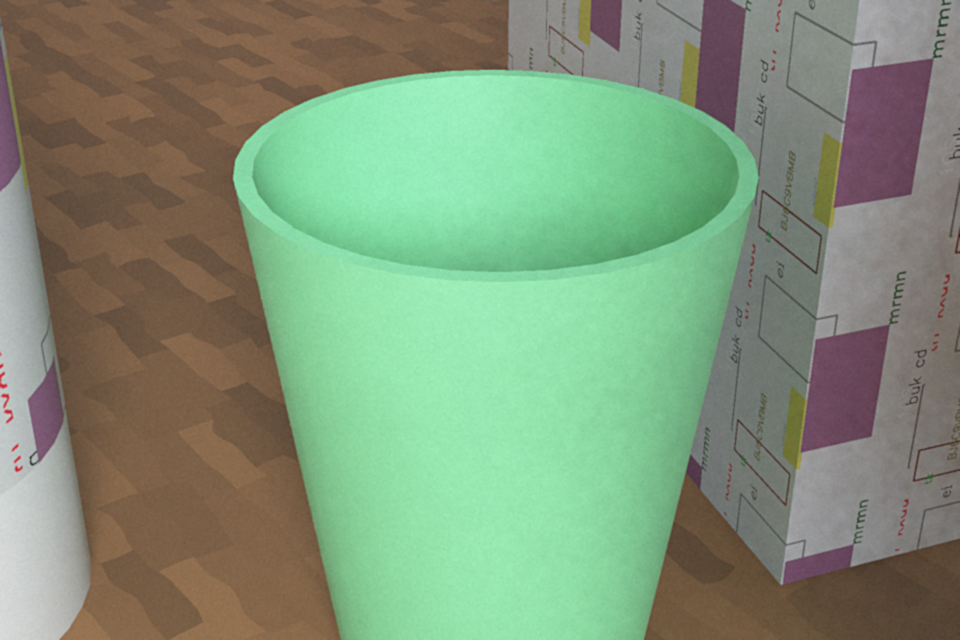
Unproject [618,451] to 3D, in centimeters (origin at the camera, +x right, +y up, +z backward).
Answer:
(2.2, -2.1, -22.7)

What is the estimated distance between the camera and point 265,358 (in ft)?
1.24

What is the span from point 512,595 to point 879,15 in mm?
114

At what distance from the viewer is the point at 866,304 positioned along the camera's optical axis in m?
0.27

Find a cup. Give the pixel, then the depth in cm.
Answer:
[494,383], 21.2 cm

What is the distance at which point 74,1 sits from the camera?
2.107ft

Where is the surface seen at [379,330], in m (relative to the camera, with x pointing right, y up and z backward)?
(-0.015, -0.002, -0.211)

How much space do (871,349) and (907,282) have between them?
1.5 cm

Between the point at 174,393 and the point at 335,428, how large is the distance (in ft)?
0.47

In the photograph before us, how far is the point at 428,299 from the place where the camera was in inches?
8.05

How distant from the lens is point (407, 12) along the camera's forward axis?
24.78 inches

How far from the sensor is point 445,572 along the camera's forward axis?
238 millimetres

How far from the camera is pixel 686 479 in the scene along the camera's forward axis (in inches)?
13.04

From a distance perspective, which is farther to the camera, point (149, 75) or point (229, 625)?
point (149, 75)

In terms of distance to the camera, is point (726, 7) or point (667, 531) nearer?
point (667, 531)

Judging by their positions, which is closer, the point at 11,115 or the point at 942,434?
the point at 11,115

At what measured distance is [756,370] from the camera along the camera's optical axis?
292 millimetres

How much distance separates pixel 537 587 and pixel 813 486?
0.247ft
